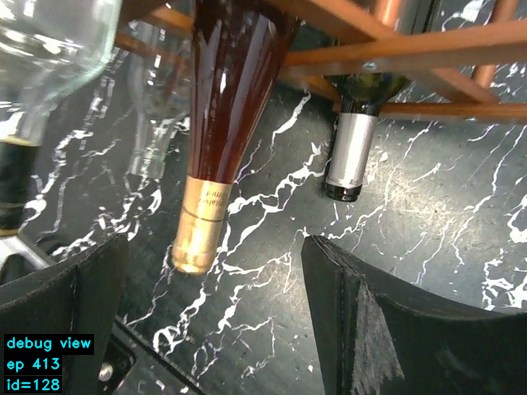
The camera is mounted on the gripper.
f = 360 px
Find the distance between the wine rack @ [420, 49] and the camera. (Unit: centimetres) 16 centimetres
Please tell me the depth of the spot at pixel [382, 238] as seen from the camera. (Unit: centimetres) 34 centimetres
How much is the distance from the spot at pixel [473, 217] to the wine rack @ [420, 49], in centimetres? 22 centimetres
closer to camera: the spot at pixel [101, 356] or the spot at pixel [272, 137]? the spot at pixel [101, 356]
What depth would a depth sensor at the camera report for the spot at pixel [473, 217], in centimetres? 33 centimetres
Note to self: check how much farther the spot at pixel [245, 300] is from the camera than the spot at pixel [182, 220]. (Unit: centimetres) 14 centimetres
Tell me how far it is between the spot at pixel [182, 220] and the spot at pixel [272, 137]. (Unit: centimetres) 16 centimetres
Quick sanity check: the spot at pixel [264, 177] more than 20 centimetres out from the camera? yes
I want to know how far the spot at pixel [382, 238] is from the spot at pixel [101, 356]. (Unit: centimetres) 28 centimetres
